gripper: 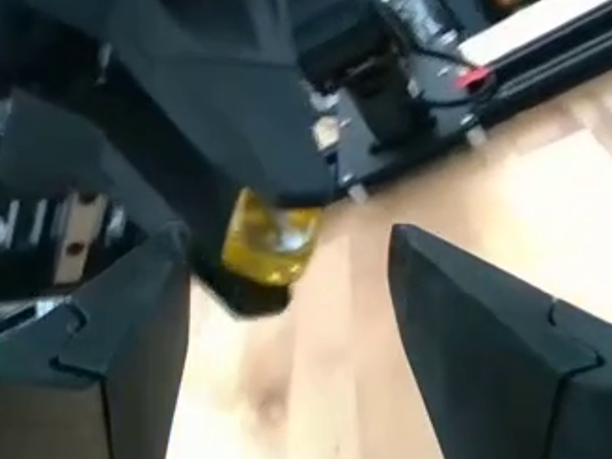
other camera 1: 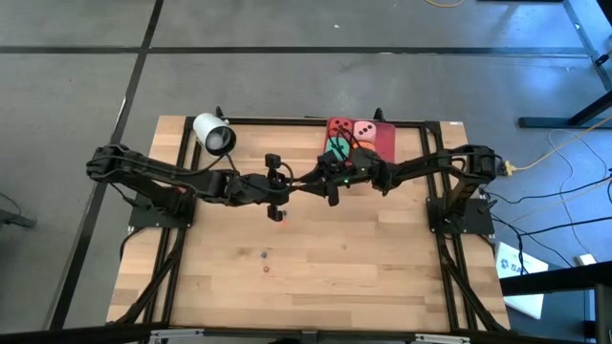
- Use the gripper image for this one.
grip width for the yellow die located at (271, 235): 1.5 centimetres
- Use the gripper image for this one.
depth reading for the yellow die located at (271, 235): 10.0 centimetres
